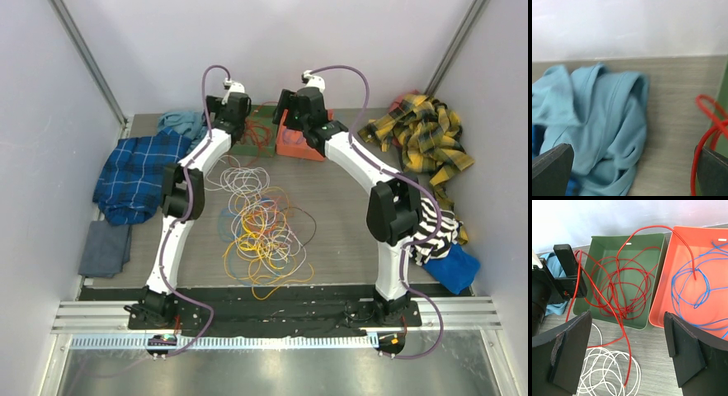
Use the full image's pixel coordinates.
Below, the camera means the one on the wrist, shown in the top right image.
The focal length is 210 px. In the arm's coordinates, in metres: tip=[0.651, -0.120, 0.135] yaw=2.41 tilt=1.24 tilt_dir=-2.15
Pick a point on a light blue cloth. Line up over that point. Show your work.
Light blue cloth: pixel (595, 139)
Spot straight below the gripper: (673, 167)
Error right in the picture ≈ -0.069 m
Error up in the picture ≈ 0.028 m
Picture right, in the arm's axes = (cos(yaw), sin(yaw)) = (cos(2.41), sin(2.41)) = (-0.744, 0.668)
Picture up, in the arm's axes = (-sin(yaw), cos(yaw)) = (-0.668, -0.744)
Move = error right · picture right + error up · picture up = -0.069 · (-0.744, 0.668) + 0.028 · (-0.668, -0.744) = (0.033, -0.067) m
Target = tip + move = (0.651, -0.120) + (0.033, -0.067) = (0.684, -0.187) m
Distance to move = √(0.033² + (-0.067)²) = 0.075 m
Lined up to begin with (within 0.02 m)? 0.075 ≥ 0.02, so no
